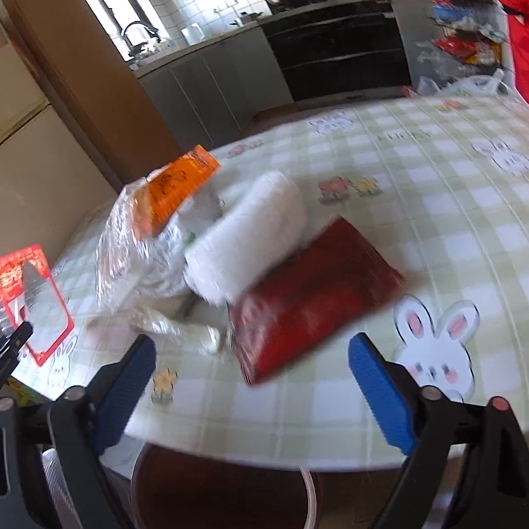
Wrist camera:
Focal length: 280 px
Of the orange label and the red snack packet, nearest the camera position is the red snack packet.
A grasp on the red snack packet requires a jaw opening of about 0.074 m.
The Euclidean distance from the checked table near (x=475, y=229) to the orange label near (x=172, y=189) measures 0.315 m.
